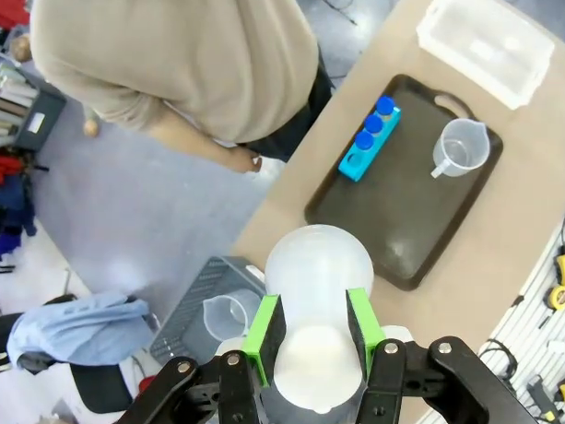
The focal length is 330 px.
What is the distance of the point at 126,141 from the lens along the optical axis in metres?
1.992

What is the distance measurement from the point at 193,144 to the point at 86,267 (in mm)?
1824

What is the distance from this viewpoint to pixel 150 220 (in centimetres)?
189.7

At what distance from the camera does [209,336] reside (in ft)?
2.504

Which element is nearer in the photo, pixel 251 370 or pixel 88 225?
pixel 251 370

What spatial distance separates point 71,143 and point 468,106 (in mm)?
2539

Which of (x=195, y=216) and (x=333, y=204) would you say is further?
(x=195, y=216)

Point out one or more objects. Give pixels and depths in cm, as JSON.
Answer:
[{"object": "white flask", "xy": [319, 269], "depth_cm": 18.5}]

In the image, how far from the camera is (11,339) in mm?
1212

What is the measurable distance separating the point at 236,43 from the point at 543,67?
0.662 meters

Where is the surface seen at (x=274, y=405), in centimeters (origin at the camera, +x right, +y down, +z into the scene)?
(-2.1, 46.0, 70.9)

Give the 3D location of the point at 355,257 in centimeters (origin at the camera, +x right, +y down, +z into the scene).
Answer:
(4.5, 2.8, 20.2)

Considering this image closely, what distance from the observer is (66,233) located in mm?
2110

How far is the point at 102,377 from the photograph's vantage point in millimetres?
1442

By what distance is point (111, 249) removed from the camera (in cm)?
197.1

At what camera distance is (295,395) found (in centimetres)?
12.1

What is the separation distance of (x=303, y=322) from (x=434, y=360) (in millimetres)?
59

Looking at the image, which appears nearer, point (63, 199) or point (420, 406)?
point (420, 406)
